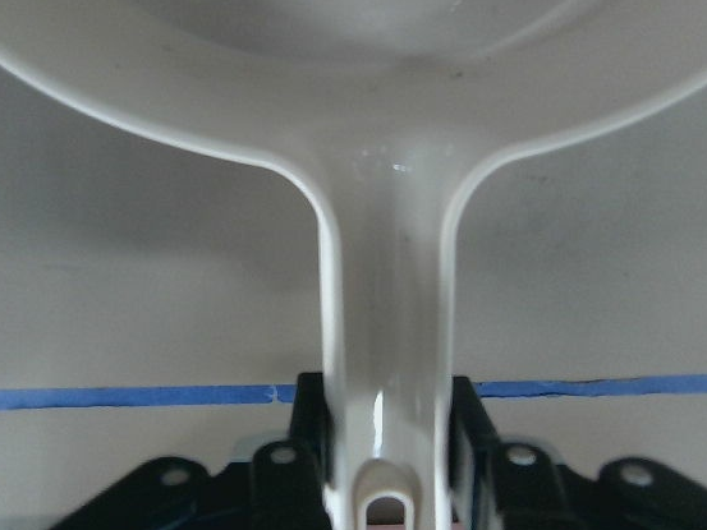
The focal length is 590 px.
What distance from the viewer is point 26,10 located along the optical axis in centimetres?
13.3

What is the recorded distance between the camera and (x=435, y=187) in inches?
5.65

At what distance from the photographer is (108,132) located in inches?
7.05

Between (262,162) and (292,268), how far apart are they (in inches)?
2.83

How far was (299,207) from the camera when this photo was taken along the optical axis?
0.197 meters

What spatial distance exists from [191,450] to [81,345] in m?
0.060

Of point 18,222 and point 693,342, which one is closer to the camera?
point 18,222

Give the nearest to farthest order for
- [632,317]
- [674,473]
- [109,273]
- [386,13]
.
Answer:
[674,473], [386,13], [109,273], [632,317]

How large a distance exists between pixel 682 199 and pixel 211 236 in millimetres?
167

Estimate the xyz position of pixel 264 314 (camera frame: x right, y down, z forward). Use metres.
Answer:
(-0.032, 0.018, 0.210)

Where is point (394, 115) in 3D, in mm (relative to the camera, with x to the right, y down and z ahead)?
(10, -38, 153)

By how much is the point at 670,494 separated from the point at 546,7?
0.457ft

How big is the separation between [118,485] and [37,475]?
159mm

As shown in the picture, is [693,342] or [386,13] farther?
[693,342]

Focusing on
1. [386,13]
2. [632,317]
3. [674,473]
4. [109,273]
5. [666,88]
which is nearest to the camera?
[674,473]

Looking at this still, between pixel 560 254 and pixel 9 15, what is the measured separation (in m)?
0.182

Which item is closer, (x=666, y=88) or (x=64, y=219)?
(x=666, y=88)

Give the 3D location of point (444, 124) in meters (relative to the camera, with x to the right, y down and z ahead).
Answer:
(0.022, -0.035, 0.148)

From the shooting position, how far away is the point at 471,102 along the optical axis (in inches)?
6.19

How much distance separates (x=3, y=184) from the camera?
181 mm

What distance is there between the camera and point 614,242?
21.8 centimetres

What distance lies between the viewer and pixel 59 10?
142 millimetres

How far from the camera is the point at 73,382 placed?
210mm
